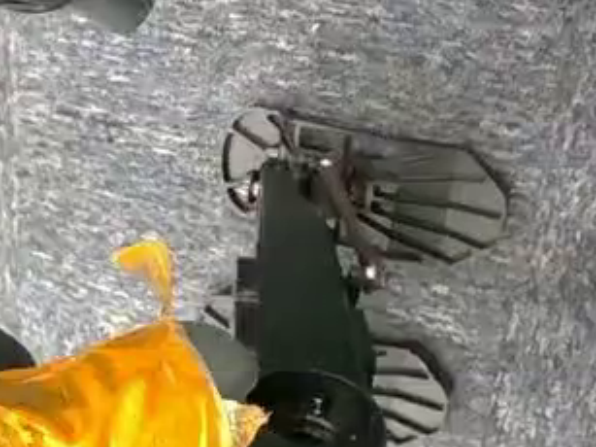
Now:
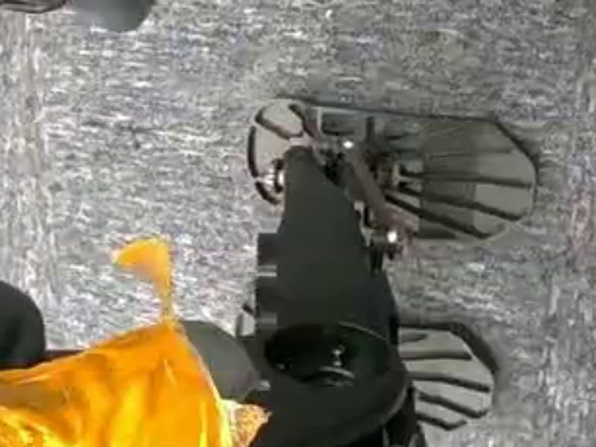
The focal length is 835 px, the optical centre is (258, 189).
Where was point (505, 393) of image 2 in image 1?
[457, 412]
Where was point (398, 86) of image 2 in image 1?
[378, 106]
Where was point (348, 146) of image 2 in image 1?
[325, 164]
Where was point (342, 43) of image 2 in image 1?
[326, 58]
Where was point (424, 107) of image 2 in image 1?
[402, 130]
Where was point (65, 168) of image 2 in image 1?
[34, 154]
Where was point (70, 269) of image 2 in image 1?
[32, 255]
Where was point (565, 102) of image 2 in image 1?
[541, 137]
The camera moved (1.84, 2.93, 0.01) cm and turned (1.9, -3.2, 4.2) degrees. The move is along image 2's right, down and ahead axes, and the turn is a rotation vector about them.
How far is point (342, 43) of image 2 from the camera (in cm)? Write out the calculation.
In image 1: (326, 58)
Lens distortion: small
Without the rotation = (326, 58) rotated by (-1.9, 3.2, -4.2) degrees = (364, 79)
Parallax in y = 79 - 43 = 36 px
Pixels from centre = 79 - 189 = -110 px
Depth = (focal length * move down - pixels from centre * move ahead) / parallax = (835 * 2.93 - (-110) * 0.01) / 36 = (2446.55 - (-1.1)) / 36 = 2447.65 / 36 = 68.0 cm
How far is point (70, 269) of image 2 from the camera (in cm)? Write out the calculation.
In image 1: (32, 255)
Lens distortion: small
Without the rotation = (32, 255) rotated by (-1.9, 3.2, -4.2) degrees = (87, 296)
Parallax in y = 296 - 269 = 27 px
Pixels from centre = 296 - 189 = 107 px
Depth = (focal length * move down - pixels from centre * move ahead) / parallax = (835 * 2.93 - 107 * 0.01) / 27 = (2446.55 - 1.07) / 27 = 2445.48 / 27 = 90.6 cm
